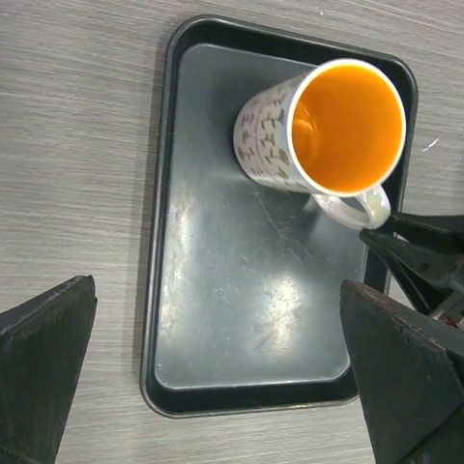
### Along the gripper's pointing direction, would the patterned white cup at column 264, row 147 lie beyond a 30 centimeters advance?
No

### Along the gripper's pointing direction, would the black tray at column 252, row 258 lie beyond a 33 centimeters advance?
No

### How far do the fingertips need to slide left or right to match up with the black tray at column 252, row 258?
I'd say 3.1 centimeters right.

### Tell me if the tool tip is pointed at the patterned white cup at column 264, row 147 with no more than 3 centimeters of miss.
No

